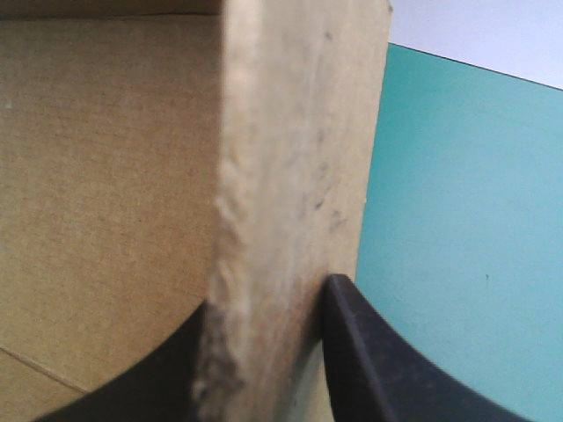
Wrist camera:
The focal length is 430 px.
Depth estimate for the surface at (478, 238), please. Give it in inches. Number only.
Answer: 15.7
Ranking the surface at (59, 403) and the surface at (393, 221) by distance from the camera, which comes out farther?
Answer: surface at (393, 221)
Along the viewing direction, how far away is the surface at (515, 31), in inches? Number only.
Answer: 19.3
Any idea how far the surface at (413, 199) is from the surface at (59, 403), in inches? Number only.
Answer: 13.4
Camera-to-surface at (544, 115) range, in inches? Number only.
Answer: 17.3
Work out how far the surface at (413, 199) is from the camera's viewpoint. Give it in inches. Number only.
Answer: 16.9
